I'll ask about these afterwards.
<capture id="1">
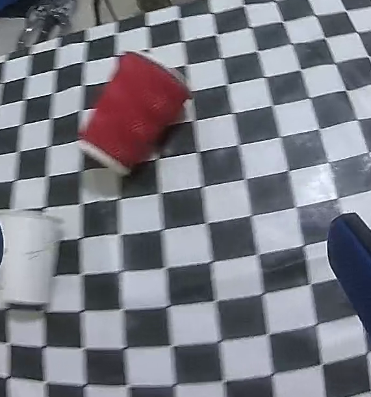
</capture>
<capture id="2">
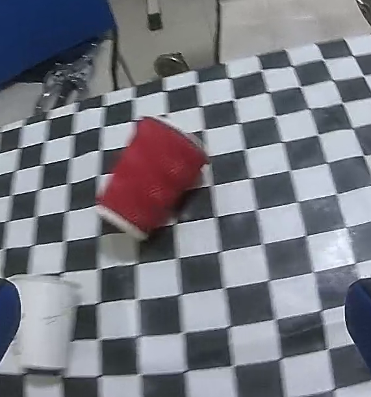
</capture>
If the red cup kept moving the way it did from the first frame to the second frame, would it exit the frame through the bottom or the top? The bottom
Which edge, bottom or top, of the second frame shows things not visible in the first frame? Top
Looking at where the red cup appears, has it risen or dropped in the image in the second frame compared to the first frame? Dropped
